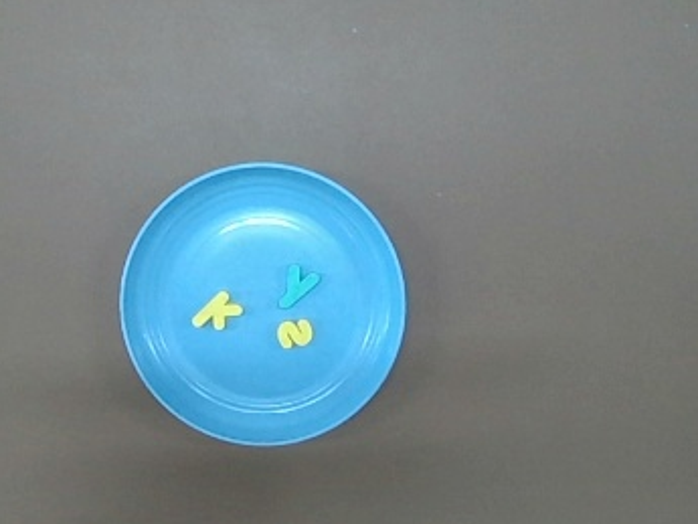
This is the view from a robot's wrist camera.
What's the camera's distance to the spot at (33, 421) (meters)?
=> approx. 0.555 meters
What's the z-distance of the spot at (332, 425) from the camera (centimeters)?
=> approx. 54.8 centimeters
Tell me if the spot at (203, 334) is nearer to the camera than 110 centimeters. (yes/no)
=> yes
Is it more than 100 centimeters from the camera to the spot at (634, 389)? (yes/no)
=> no
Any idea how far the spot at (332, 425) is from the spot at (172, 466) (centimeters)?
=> approx. 12.5 centimeters
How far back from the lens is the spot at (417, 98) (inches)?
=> approx. 22.1 inches
